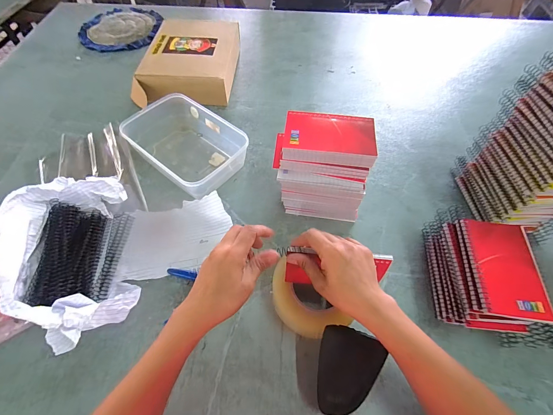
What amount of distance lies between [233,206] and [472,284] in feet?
1.290

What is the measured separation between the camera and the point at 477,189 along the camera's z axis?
0.531 meters

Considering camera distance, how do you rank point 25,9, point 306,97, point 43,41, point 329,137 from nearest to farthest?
point 329,137
point 306,97
point 43,41
point 25,9

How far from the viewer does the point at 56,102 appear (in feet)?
2.382

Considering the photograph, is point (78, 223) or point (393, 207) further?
point (393, 207)

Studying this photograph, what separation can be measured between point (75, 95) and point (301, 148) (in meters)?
0.697

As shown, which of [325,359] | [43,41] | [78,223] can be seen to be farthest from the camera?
[43,41]

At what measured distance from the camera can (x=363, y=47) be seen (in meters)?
0.878

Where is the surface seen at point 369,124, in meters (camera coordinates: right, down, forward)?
(0.140, -0.124, 0.424)

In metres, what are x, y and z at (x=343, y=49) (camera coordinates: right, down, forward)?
(0.206, -0.491, 0.879)

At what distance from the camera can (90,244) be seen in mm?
462

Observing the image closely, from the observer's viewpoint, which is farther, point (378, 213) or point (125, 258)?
point (378, 213)

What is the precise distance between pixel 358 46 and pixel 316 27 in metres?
0.174

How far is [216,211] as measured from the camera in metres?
0.512

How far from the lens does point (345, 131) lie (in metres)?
0.413

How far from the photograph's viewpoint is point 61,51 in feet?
2.708

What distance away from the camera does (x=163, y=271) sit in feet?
1.552

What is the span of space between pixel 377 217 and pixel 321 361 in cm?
28.1

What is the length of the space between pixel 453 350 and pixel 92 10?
137.5cm

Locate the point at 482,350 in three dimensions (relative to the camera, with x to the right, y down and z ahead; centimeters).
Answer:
(30.0, 20.9, 41.3)

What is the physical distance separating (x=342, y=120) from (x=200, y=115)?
0.332 m

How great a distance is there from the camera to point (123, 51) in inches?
33.30

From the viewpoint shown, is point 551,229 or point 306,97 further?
point 306,97
